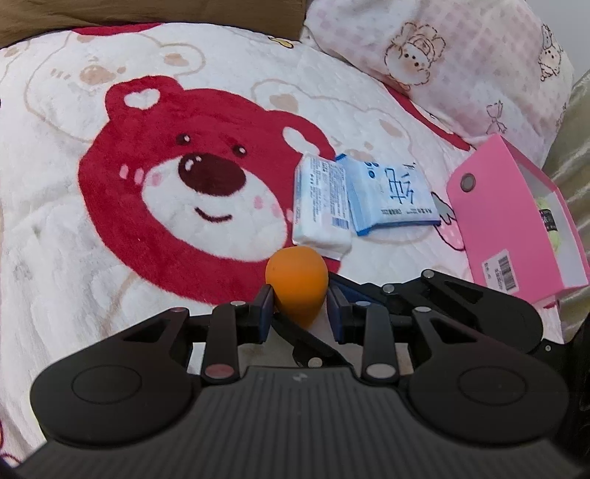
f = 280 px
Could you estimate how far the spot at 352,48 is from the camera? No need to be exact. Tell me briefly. 0.36 metres or so.
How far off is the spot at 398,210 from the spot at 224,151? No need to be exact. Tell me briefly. Estimated: 0.17 metres.
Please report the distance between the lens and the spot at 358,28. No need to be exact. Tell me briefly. Maybe 0.34 metres.
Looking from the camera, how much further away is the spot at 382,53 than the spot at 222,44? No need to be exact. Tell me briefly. Something like 0.07 metres.
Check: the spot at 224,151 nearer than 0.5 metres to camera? Yep
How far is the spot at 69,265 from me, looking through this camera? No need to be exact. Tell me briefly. About 0.13 metres from the camera.
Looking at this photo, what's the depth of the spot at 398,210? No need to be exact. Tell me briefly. Roughly 0.25 metres.
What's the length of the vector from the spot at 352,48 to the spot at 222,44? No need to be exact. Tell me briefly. Straight line: 0.20 metres.
